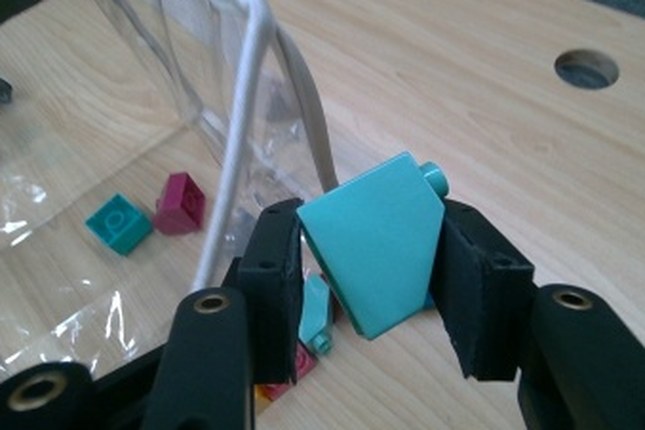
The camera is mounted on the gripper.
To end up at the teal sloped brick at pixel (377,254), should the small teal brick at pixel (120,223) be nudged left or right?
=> Right
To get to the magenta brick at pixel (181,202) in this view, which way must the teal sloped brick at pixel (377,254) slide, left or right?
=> Left
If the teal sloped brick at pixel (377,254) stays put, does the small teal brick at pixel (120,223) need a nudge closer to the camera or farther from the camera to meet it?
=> Closer
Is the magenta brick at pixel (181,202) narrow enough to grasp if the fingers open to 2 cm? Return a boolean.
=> False
